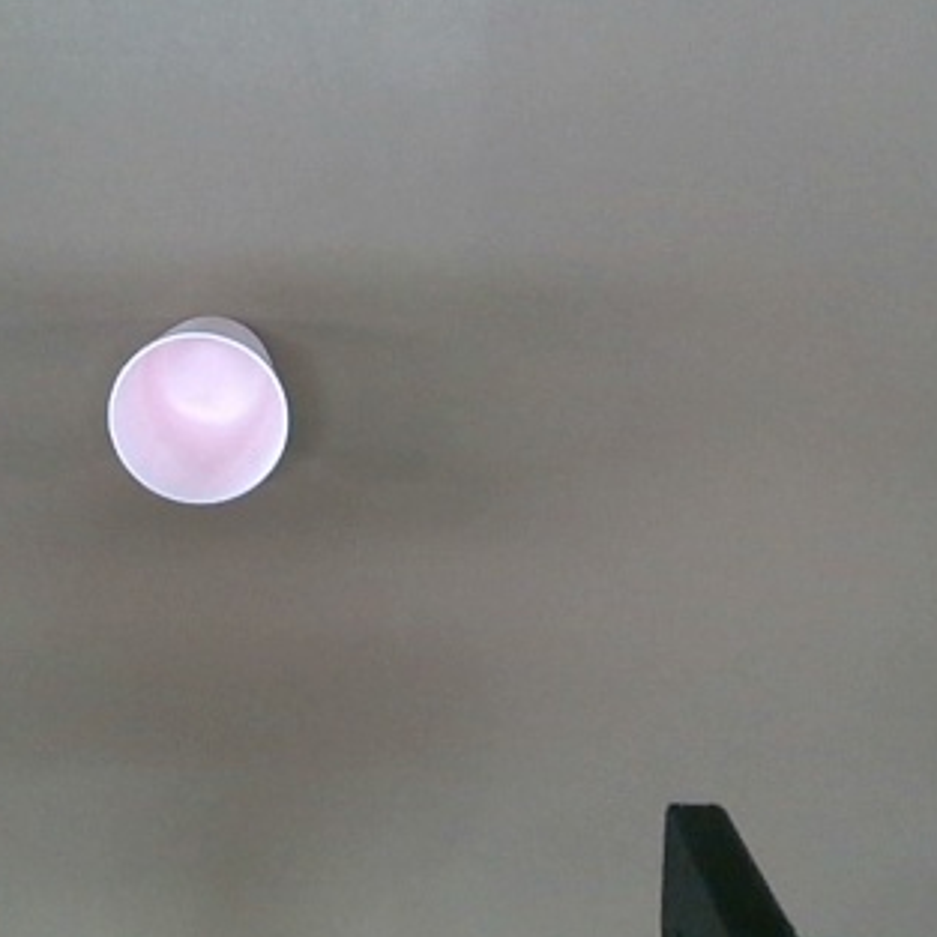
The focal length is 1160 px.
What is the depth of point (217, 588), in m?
0.60
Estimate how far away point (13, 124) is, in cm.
53.3
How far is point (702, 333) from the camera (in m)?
0.59
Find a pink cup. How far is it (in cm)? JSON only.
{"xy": [196, 408], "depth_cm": 56.5}
